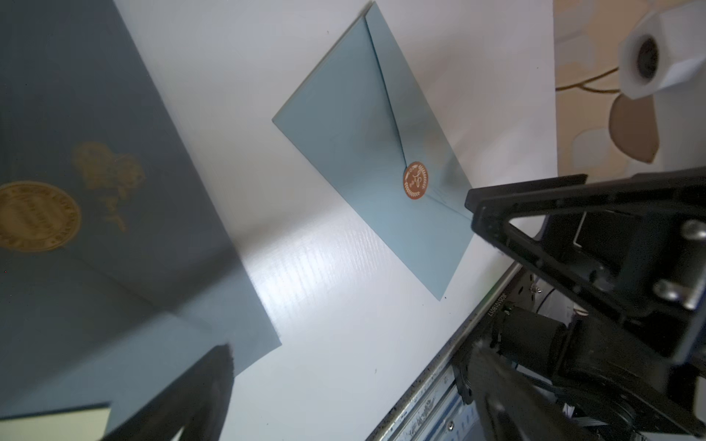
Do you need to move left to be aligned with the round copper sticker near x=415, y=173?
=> no
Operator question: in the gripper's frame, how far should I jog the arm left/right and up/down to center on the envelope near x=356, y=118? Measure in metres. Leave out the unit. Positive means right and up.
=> 0.003, 0.070
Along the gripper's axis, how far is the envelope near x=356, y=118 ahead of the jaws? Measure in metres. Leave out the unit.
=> 0.120
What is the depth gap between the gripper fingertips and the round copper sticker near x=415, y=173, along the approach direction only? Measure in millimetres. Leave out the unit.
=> 142
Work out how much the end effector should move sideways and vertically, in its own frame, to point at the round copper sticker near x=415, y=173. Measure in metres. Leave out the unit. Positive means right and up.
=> 0.054, 0.026
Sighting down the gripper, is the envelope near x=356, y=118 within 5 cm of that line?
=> no
